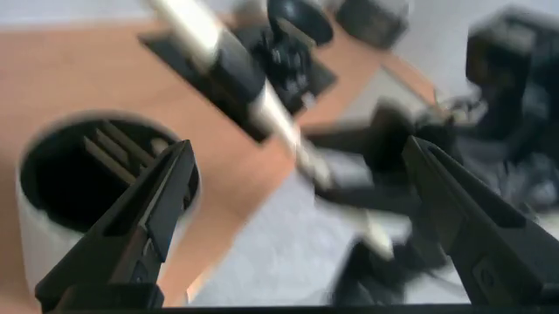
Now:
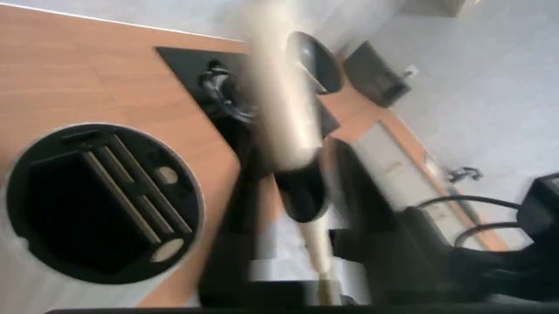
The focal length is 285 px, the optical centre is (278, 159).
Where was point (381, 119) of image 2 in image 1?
[383, 63]
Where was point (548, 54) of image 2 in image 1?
out of view
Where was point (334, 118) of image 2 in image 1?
[330, 71]
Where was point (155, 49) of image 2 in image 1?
[141, 41]
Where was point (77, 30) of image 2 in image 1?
[64, 39]
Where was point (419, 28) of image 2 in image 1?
out of view
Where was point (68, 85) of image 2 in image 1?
[69, 92]
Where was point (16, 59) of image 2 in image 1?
[18, 79]
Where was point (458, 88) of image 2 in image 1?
[461, 12]
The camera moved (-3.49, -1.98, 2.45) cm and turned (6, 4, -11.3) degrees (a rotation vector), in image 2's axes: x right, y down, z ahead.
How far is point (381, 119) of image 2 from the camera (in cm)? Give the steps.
Same point in image 1: (383, 63)
Lens distortion: small
Corrected for the turn = (383, 63) rotated by (-6, -4, 11.3) degrees = (372, 116)
Disparity in x = 372 − 381 = -9 px, too small to triangulate
Estimated depth ≈ 150.1 cm
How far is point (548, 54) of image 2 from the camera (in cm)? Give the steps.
Same point in image 1: out of view, so can't triangulate
Estimated depth ≈ 127.1 cm
